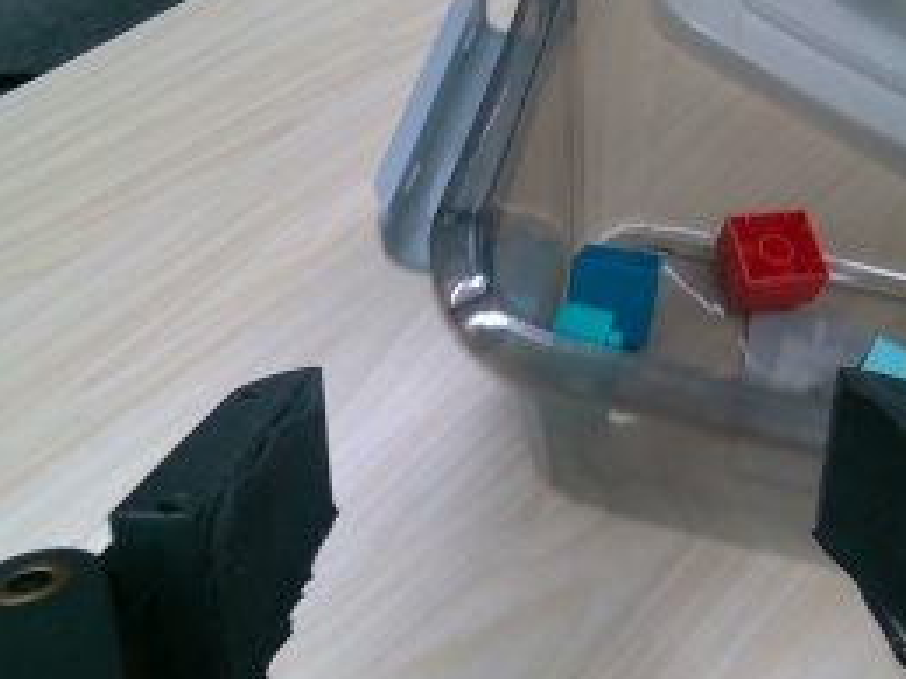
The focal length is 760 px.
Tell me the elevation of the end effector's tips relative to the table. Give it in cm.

About 15.6cm

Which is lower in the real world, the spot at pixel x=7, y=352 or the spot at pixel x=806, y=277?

The spot at pixel x=7, y=352

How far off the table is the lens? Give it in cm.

About 26.1cm

